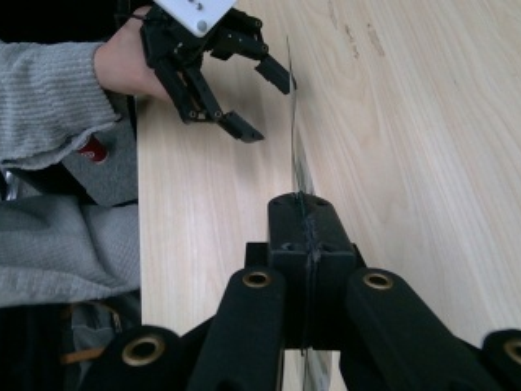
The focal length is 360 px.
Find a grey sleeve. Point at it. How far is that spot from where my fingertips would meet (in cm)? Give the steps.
Where the fingertips would meet: at (289, 216), depth ≈ 11.2 cm
Grey sleeve: at (13, 103), depth ≈ 34.9 cm
Ahead = object depth − fingertip depth = 34.9 − 11.2 = 23.7 cm
Right of the fingertips ≈ -25.5 cm
Down from the fingertips ≈ -9.8 cm
Straight-line distance = √(ahead² + right² + down²) = √(23.7² + (-25.5)² + (-9.8)²) = 36.2 cm
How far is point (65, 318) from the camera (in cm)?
40.2
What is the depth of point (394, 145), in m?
0.338
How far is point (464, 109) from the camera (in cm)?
33.6
